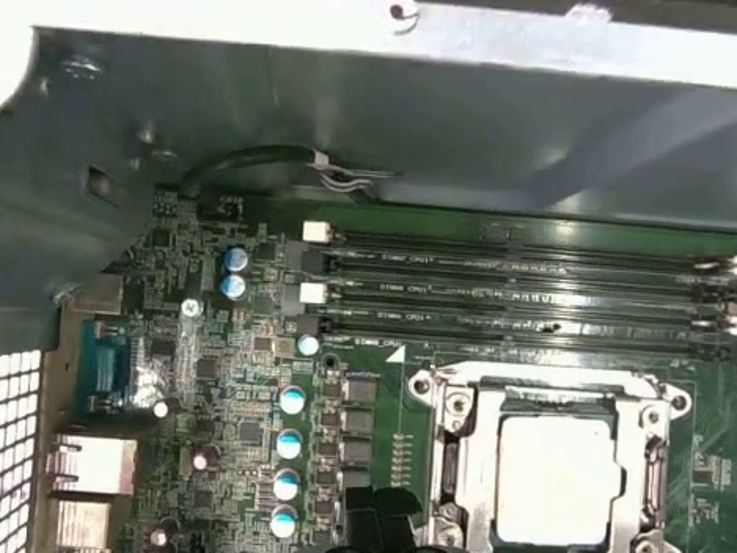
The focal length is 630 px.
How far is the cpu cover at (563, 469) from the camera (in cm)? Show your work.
Physical size ≈ 8.1 cm
Endpoints: (434, 462), (665, 476)
Size in pixels = √((665 − 434)² + (476 − 462)²) = 231 px
Depth = focal length × physical size / size in pixels = 630 × 8.1 / 231 = 22.1 cm
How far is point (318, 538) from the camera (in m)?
0.215
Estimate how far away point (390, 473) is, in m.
0.218
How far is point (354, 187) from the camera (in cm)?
20.4
